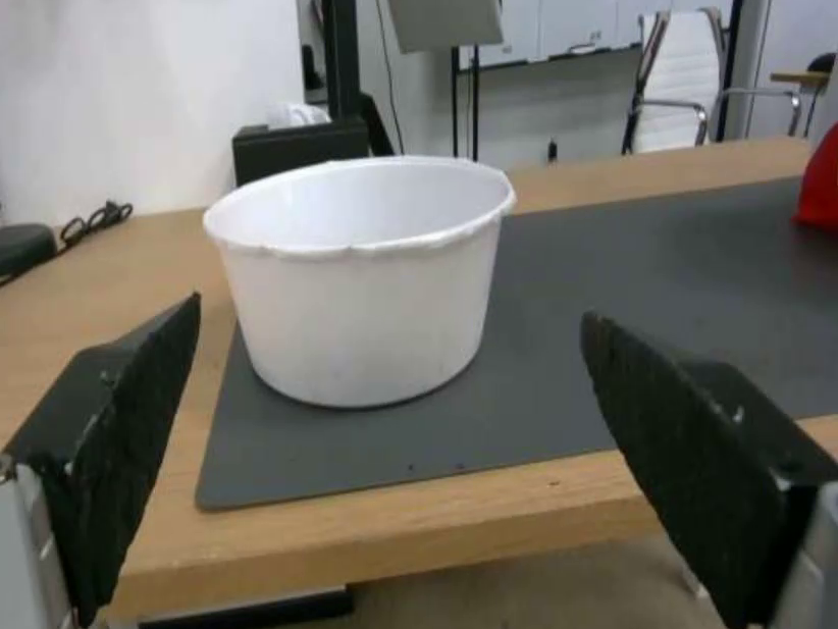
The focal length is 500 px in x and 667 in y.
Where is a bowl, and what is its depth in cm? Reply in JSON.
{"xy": [361, 274], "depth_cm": 28.1}
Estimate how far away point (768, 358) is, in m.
0.34
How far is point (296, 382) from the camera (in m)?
0.33
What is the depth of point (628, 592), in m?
1.15
